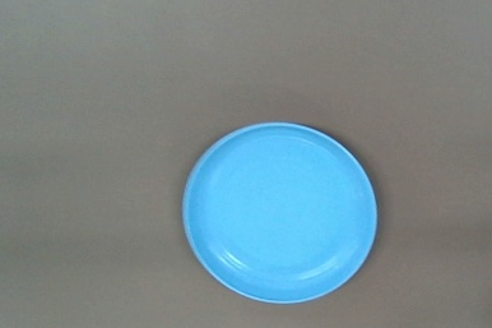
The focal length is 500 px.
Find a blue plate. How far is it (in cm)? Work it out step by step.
Pixel: (279, 206)
Opposite edges: (212, 145), (347, 279)
Apparent span = sqrt((347 - 212)^2 + (279 - 145)^2) = 190 px
Real span ≈ 20.4 cm
Depth = focal length * real span / apparent span = 500 * 20.4 / 190 = 53.7 cm
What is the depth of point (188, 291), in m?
0.572
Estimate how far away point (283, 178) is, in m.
0.517
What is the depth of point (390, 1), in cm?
46.1
